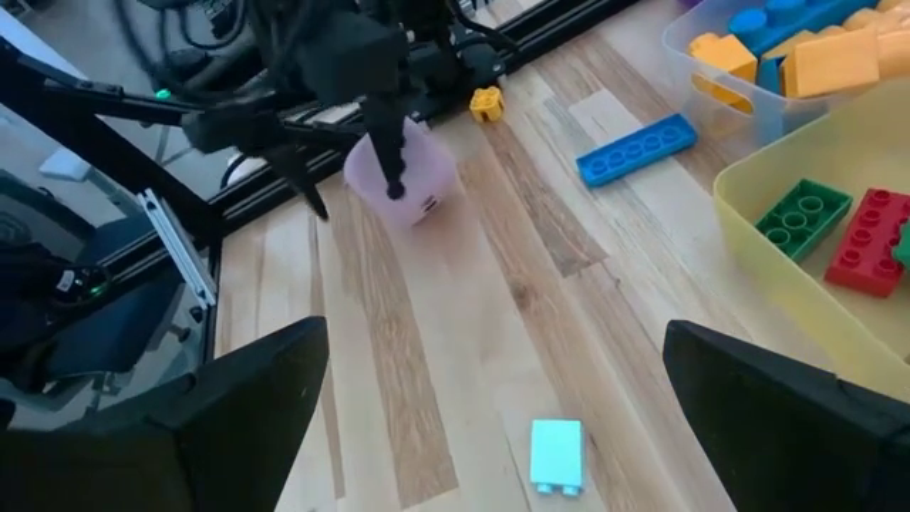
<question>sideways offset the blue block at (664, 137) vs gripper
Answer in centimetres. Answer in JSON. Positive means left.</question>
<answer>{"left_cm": -16.6}</answer>
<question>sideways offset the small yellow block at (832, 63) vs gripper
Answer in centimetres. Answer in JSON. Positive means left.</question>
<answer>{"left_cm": -20.9}</answer>
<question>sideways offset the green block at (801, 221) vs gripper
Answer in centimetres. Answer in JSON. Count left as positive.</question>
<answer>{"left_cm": -21.7}</answer>
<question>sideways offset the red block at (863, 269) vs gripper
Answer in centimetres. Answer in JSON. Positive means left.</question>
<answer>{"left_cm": -23.1}</answer>
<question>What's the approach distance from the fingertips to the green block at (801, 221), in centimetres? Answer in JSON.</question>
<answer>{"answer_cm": 19.8}</answer>
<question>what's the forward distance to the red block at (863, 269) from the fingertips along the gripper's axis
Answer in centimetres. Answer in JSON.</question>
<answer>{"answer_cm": 15.8}</answer>
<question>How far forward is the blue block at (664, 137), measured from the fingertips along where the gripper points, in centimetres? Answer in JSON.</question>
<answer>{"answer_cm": 30.9}</answer>
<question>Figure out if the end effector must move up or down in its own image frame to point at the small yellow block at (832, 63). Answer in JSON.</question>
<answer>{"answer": "up"}</answer>
